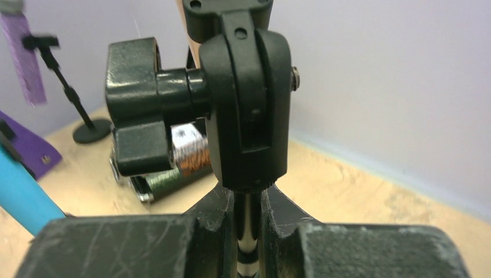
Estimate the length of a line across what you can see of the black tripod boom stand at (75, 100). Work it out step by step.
Physical size ≈ 27.2 cm
Opposite edges: (41, 36), (97, 140)
Apparent size = √((97 - 41)² + (140 - 36)²) = 118 px
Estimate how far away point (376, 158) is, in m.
0.573
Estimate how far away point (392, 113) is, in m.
0.495
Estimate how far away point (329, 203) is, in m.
0.510
